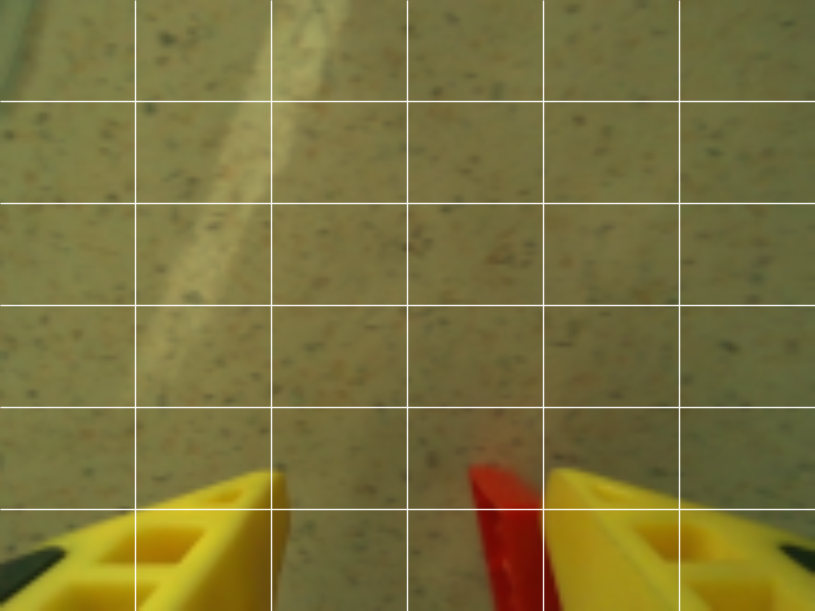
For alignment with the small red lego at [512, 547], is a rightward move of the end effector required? Yes
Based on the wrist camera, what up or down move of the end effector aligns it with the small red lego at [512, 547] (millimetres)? A correction of 9 millimeters down.
